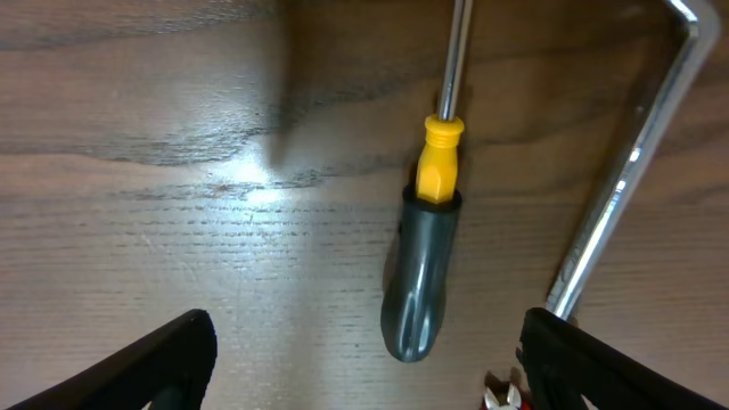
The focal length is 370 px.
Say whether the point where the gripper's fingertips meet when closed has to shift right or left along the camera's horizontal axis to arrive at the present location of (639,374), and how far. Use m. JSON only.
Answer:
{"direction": "right", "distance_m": 0.046}

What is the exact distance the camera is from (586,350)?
7.0 centimetres

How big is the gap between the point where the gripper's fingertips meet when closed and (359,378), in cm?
10.5

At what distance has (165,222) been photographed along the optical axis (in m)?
0.129

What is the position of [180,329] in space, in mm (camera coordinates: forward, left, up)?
(79, 39, -27)

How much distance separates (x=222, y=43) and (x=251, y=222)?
0.059 meters

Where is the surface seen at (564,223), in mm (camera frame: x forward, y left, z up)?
(130, -72, -7)

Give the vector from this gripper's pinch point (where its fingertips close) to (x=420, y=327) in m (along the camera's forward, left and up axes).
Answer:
(0.036, -0.021, -0.009)

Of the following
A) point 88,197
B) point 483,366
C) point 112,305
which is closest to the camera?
point 88,197

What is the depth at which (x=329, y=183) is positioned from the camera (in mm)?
120

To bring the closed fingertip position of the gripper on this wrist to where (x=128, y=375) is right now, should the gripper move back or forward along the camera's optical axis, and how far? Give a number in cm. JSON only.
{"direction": "back", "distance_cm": 3.3}

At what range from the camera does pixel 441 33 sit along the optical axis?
0.311ft

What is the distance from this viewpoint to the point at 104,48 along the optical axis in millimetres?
96

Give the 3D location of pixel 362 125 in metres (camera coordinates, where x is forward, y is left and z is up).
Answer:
(0.109, 0.000, 0.023)

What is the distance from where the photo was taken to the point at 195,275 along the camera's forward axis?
0.143 metres

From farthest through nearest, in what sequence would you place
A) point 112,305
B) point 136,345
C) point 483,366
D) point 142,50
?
point 483,366 → point 112,305 → point 142,50 → point 136,345

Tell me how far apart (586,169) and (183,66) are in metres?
0.124

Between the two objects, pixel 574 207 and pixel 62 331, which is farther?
pixel 62 331

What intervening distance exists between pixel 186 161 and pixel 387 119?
2.51 inches

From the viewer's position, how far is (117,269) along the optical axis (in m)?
0.142

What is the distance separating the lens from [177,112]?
0.106 metres

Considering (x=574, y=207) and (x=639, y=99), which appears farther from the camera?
(x=574, y=207)

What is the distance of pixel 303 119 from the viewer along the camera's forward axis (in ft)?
0.353

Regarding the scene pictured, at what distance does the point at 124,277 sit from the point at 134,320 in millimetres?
27

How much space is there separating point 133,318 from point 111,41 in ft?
0.380

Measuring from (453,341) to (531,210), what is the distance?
7.5cm

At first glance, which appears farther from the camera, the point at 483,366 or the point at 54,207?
the point at 483,366
